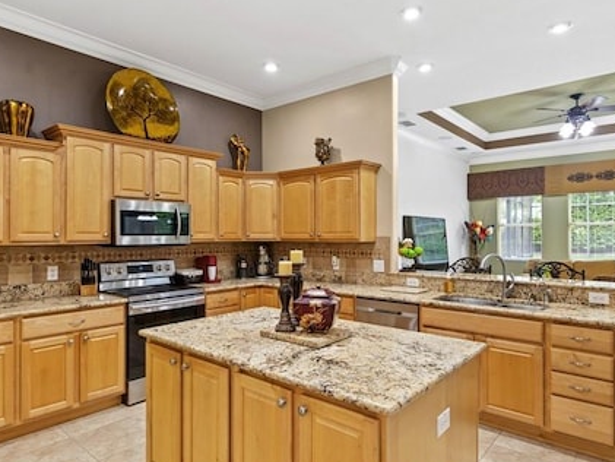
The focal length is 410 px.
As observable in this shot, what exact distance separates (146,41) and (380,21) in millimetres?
2072

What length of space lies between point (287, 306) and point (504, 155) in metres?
7.65

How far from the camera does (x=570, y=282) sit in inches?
125

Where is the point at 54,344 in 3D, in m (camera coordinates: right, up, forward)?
(-1.84, -0.83, 2.96)

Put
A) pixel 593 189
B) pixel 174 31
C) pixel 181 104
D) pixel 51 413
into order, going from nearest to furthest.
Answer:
pixel 51 413 < pixel 174 31 < pixel 181 104 < pixel 593 189

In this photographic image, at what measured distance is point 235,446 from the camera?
68.1 inches

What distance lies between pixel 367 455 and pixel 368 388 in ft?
0.67

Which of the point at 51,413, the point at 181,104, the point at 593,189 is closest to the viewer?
the point at 51,413

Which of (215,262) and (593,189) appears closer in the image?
(215,262)

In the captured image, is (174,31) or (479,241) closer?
(174,31)

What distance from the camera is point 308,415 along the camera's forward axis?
1468 mm

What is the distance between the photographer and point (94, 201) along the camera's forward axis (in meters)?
3.39

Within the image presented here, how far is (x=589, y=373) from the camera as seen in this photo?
2.60 m

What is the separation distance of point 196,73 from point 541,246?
23.5 ft

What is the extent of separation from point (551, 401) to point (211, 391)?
2327 mm

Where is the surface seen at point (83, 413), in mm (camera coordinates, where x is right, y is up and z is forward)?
(-1769, -1441, 3211)

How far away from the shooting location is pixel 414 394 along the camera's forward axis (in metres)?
1.35

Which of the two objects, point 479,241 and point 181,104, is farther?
point 479,241

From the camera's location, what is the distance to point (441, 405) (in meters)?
1.60

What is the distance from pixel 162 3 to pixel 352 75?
2015 millimetres

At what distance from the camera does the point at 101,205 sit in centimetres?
343

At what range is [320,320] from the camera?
6.62 feet

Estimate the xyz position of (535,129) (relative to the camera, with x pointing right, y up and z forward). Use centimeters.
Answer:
(403, 179, 716)
